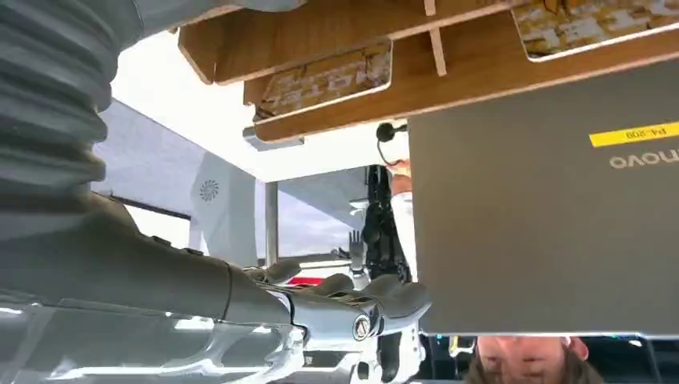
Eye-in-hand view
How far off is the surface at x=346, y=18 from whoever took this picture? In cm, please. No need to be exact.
14 cm
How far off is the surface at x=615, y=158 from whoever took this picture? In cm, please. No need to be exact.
25 cm
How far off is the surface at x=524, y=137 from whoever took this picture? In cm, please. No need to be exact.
28 cm
